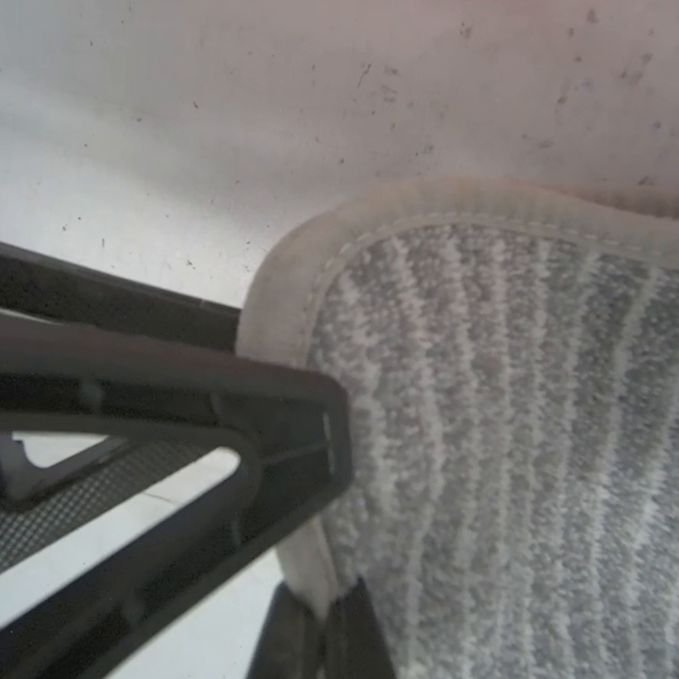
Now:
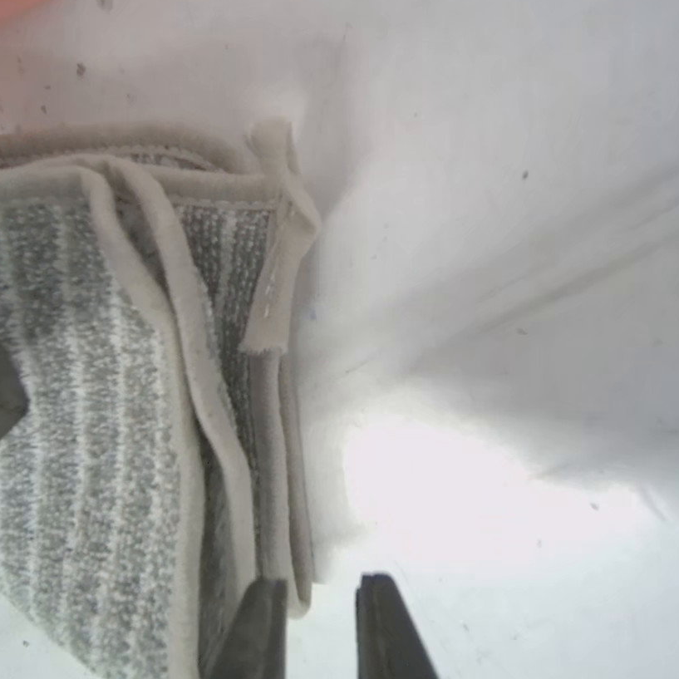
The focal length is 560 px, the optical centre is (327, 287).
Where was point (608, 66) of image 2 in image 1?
out of view
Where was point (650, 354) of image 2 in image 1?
out of view
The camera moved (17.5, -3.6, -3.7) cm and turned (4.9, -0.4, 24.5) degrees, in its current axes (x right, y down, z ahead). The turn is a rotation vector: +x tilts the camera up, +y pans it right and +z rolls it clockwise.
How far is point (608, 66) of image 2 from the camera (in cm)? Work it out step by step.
Same point in image 1: out of view, so can't triangulate
Estimated depth ≈ 9.8 cm
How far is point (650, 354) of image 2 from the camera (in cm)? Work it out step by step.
Same point in image 1: out of view, so can't triangulate
Estimated depth ≈ 10.5 cm
